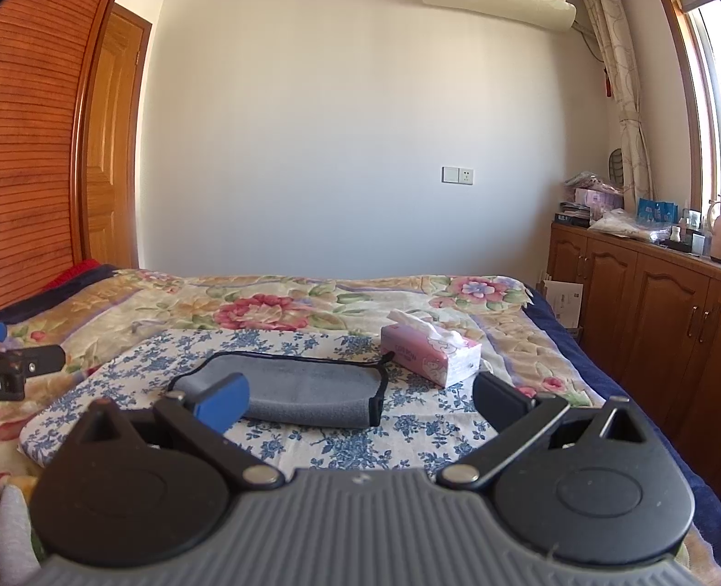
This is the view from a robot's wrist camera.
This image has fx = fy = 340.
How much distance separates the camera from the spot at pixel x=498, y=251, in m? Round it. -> about 1.8 m
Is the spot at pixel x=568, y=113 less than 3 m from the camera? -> yep
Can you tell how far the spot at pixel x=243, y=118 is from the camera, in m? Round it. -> about 1.7 m
